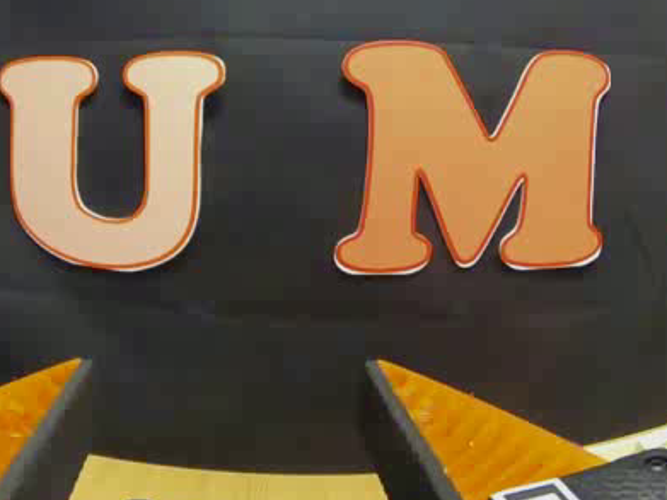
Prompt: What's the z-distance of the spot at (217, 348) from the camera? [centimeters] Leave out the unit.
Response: 70

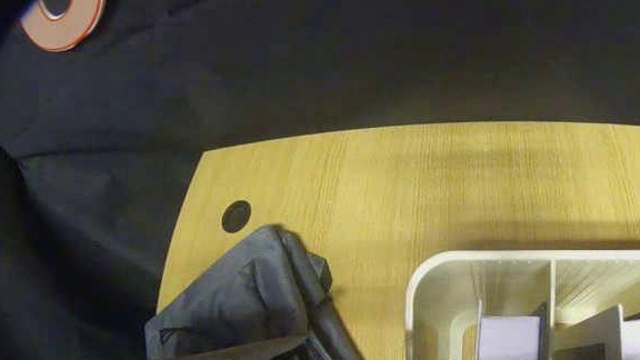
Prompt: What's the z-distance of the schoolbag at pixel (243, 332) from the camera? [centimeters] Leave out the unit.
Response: 37

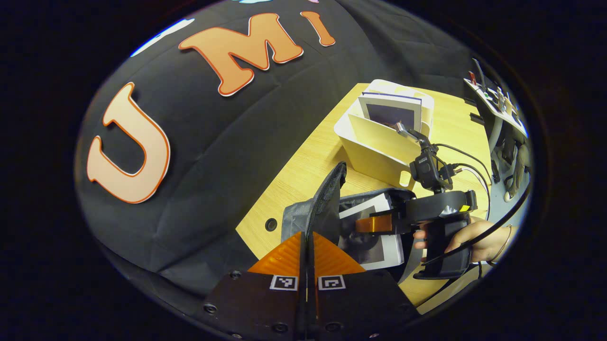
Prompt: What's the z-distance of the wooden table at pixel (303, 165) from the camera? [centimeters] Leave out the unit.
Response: 60

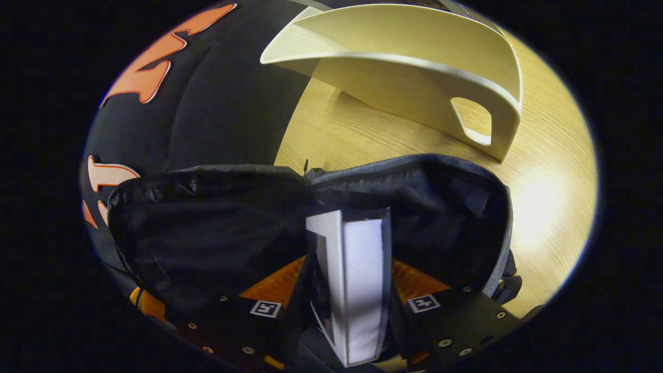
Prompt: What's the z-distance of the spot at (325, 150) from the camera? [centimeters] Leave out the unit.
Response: 31

